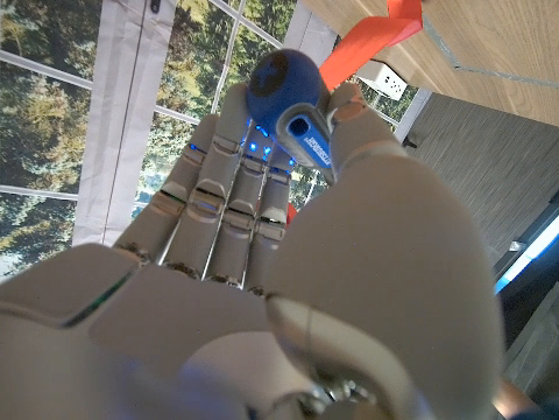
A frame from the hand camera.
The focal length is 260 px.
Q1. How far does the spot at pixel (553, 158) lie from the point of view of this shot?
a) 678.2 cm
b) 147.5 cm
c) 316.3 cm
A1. b

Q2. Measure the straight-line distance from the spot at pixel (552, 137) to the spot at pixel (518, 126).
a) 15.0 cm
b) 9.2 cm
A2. a

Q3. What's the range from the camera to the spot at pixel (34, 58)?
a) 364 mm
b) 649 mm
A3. a

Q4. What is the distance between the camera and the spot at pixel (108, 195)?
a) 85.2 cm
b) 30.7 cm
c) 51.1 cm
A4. c

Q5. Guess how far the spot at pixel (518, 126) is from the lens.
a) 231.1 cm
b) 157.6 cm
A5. b

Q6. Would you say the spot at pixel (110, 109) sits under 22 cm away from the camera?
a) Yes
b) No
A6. b

